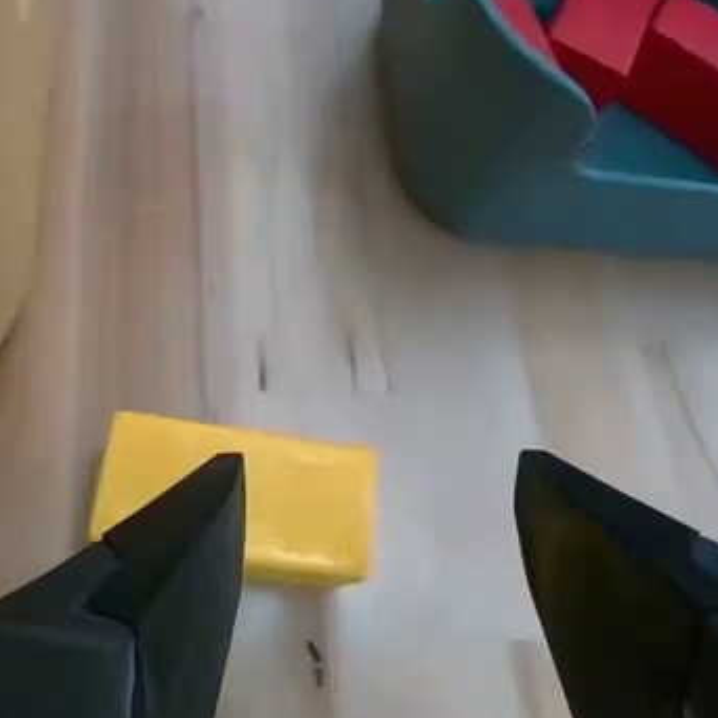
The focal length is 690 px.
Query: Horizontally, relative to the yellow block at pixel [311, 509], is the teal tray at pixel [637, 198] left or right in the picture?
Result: right
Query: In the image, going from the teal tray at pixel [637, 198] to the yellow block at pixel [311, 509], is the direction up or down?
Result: down
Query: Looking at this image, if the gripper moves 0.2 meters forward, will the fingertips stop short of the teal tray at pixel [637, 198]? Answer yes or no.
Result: No.
